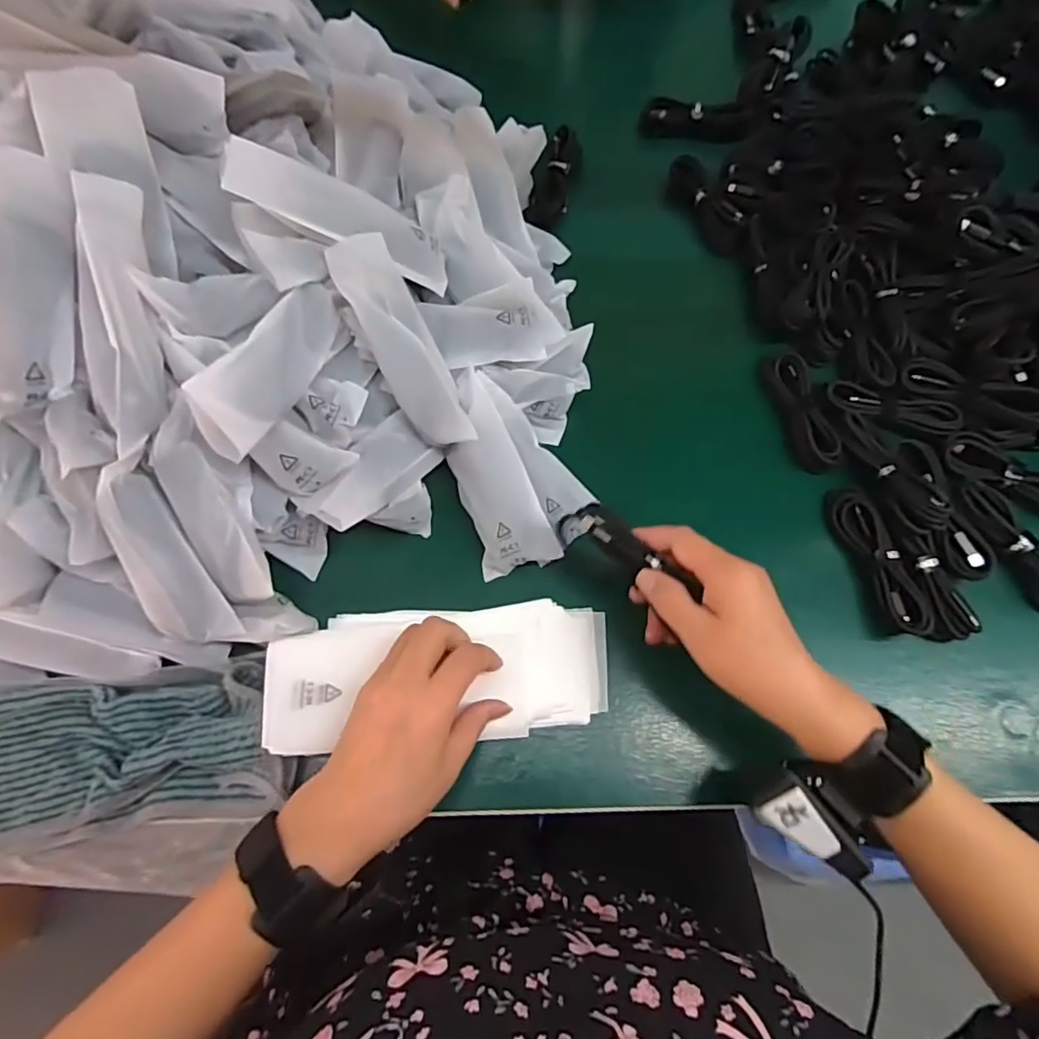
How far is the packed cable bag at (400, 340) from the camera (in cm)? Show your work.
Endpoints: (346, 237), (450, 444)
Actual span: about 16.3 cm
Span in pixels = sqrt((450 - 346)^2 + (444 - 237)^2) = 232 px
Focal length: about 580 px
Depth = focal length * actual span / span in pixels = 580 * 16.3 / 232 = 40.8 cm
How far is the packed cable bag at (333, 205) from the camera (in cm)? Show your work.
Endpoints: (225, 161), (445, 263)
Actual span: about 16.3 cm
Span in pixels = sqrt((445 - 225)^2 + (263 - 161)^2) = 242 px
Depth = focal length * actual span / span in pixels = 580 * 16.3 / 242 = 39.1 cm
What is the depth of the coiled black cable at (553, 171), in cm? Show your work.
Endpoints: (570, 128), (536, 227)
Actual span: about 10.1 cm
Span in pixels = sqrt((570 - 536)^2 + (227 - 128)^2) = 105 px
Depth = focal length * actual span / span in pixels = 580 * 10.1 / 105 = 55.8 cm
